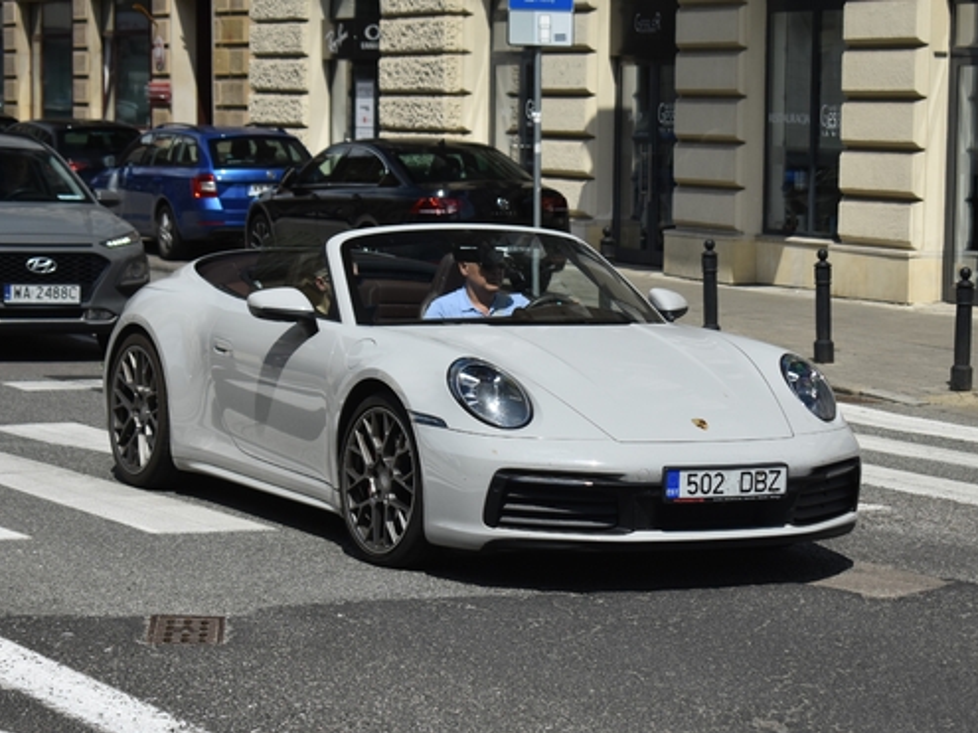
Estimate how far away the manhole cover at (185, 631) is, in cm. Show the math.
Edge pixels: (146, 629), (226, 630)
Actual size ≈ 24.3 cm
Apparent size = √((226 - 146)² + (630 - 629)²) = 80 px
Focal length ≈ 2220 px
Distance = focal length × actual size / apparent size = 2220 × 24.3 / 80 = 674.3 cm
